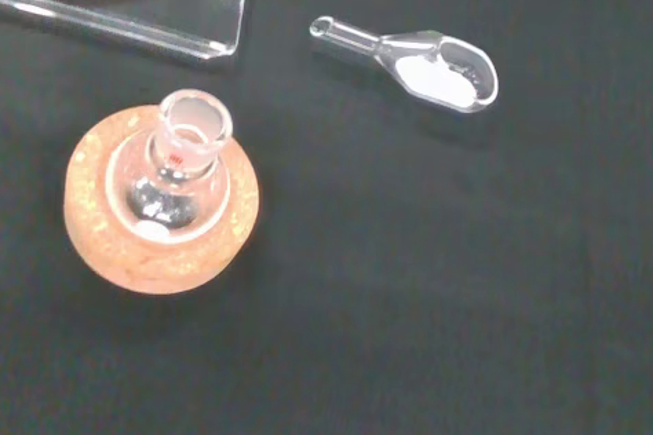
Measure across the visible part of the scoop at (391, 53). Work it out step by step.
Real span: about 10.8 cm
Opposite edges: (310, 26), (497, 88)
Apparent span = sqrt((497 - 310)^2 + (88 - 26)^2) = 197 px
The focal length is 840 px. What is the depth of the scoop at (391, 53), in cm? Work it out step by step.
Depth = focal length * real span / apparent span = 840 * 10.8 / 197 = 46.1 cm
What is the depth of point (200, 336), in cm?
37.5
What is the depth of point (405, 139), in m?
0.45
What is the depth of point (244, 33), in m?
0.43
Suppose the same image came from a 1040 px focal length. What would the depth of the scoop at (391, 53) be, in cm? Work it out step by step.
Depth = focal length * real span / apparent span = 1040 * 10.8 / 197 = 57.0 cm
